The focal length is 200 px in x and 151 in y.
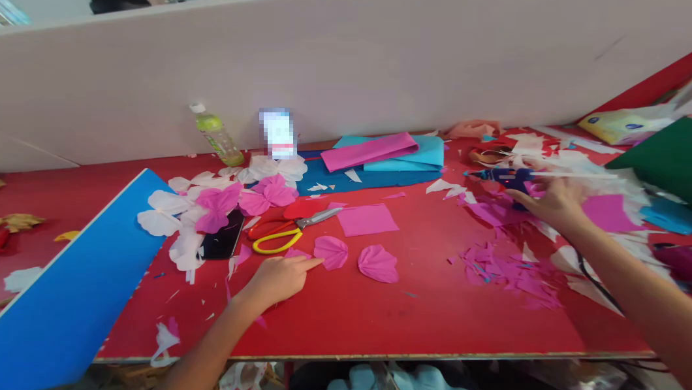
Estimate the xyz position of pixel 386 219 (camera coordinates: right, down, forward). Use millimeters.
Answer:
(81, 68, 435)

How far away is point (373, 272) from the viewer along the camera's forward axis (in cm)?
34.6

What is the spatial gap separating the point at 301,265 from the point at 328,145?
44.8 cm

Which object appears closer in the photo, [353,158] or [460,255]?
[460,255]

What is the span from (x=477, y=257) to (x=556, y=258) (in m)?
0.125

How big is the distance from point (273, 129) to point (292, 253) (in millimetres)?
389

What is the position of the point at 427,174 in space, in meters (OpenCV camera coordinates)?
(0.196, -0.064, 0.542)

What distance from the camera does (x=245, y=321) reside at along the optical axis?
0.238m

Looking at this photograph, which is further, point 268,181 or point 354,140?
point 354,140

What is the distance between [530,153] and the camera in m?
0.570

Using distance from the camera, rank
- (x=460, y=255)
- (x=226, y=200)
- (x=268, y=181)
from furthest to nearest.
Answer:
(x=268, y=181)
(x=226, y=200)
(x=460, y=255)

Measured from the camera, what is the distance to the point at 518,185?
449mm

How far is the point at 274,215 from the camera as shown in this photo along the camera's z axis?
17.09 inches

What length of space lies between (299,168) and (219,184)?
21.9 centimetres

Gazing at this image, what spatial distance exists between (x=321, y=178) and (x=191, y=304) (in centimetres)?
42.4

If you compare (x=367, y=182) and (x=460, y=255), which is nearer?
(x=460, y=255)

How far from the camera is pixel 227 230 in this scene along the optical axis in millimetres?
406

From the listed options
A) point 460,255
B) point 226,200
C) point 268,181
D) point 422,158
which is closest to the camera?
point 460,255

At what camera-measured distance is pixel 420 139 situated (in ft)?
1.924

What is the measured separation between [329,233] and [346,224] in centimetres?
4.3

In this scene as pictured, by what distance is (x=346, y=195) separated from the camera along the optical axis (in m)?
0.486

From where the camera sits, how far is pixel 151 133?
0.558 m

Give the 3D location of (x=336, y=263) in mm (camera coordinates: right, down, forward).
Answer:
(-18, 160, 355)
